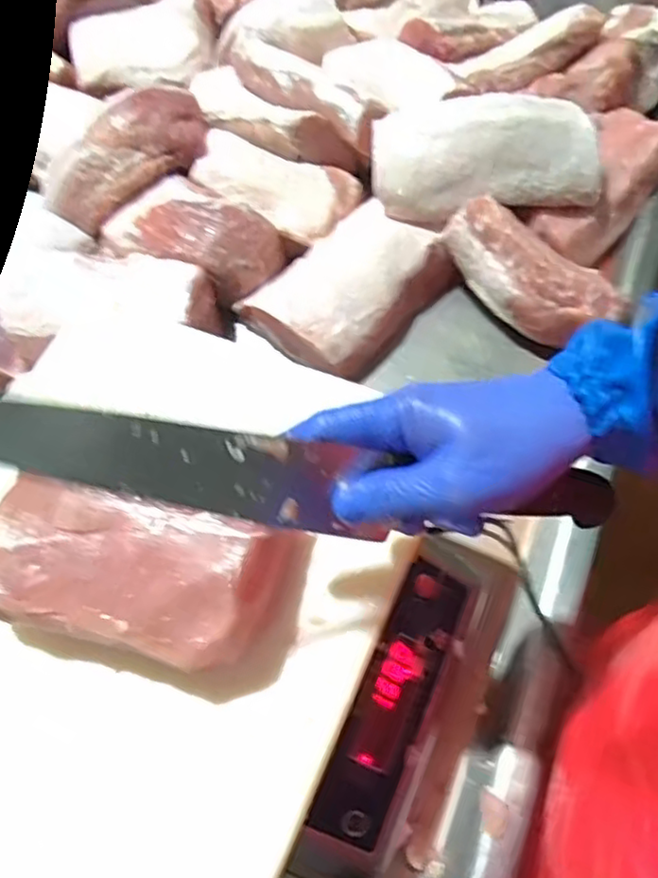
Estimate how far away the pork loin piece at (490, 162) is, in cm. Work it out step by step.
Opposite edges: (372, 175), (597, 141)
Real size ≈ 21.9 cm
Size in pixels = √((597 - 372)² + (175 - 141)²) = 228 px
Focal length ≈ 670 px
Distance from the camera = focal length · real size / size in pixels = 670 · 21.9 / 228 = 64.4 cm
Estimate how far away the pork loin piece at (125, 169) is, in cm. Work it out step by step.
Opposite edges: (65, 220), (191, 94)
Real size ≈ 18.1 cm
Size in pixels = √((191 - 65)² + (220 - 94)²) = 178 px
Distance from the camera = focal length · real size / size in pixels = 670 · 18.1 / 178 = 68.1 cm
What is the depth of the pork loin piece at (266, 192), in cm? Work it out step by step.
Opposite edges: (206, 135), (358, 205)
Real size ≈ 17.3 cm
Size in pixels = √((358 - 206)² + (205 - 135)²) = 167 px
Distance from the camera = focal length · real size / size in pixels = 670 · 17.3 / 167 = 69.4 cm
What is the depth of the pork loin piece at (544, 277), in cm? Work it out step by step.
Opposite edges: (459, 210), (617, 319)
Real size ≈ 17.8 cm
Size in pixels = √((617 - 459)² + (319 - 210)²) = 192 px
Distance from the camera = focal length · real size / size in pixels = 670 · 17.8 / 192 = 62.1 cm
